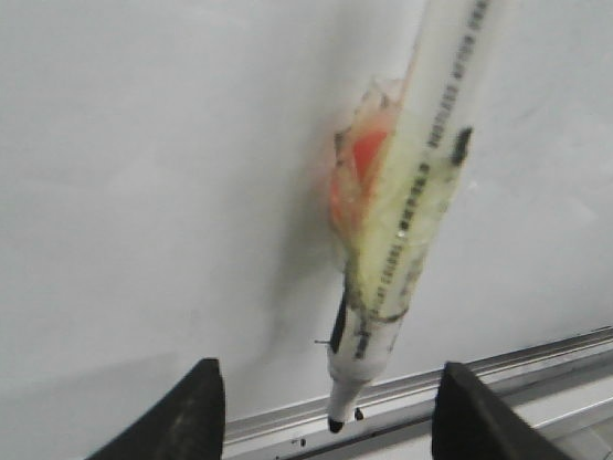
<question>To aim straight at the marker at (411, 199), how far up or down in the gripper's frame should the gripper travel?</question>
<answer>Up: 4.4 cm</answer>
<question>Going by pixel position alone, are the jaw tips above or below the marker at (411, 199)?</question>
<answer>Below</answer>
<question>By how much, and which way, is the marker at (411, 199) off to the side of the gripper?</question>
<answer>Right: 1.4 cm</answer>
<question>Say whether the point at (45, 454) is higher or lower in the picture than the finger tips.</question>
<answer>Lower</answer>
